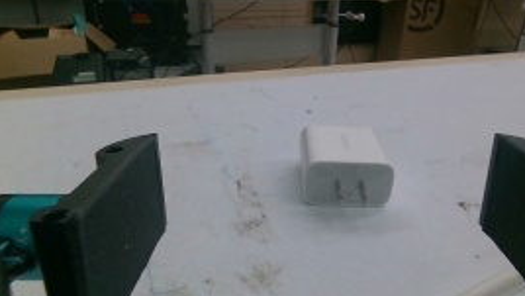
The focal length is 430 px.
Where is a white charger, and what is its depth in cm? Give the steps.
Location: (345, 163)
Edges: (302, 166), (392, 166)
Apparent span = 392 - 302 = 90 px
Real span ≈ 4.7 cm
Distance = focal length · real span / apparent span = 430 · 4.7 / 90 = 22.5 cm
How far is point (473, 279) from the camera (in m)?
0.187
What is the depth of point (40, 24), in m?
2.600
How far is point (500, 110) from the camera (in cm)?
37.3
